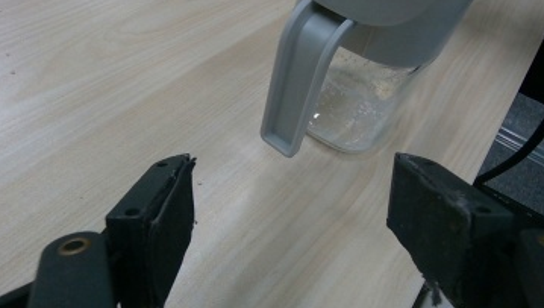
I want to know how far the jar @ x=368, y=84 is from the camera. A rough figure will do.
158 mm

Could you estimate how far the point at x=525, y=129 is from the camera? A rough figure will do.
1087 mm

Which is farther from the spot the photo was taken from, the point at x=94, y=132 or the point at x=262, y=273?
The point at x=94, y=132

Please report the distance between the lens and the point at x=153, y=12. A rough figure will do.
265 mm

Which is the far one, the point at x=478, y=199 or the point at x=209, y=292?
The point at x=209, y=292

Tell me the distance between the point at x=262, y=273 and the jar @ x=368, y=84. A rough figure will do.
103 mm

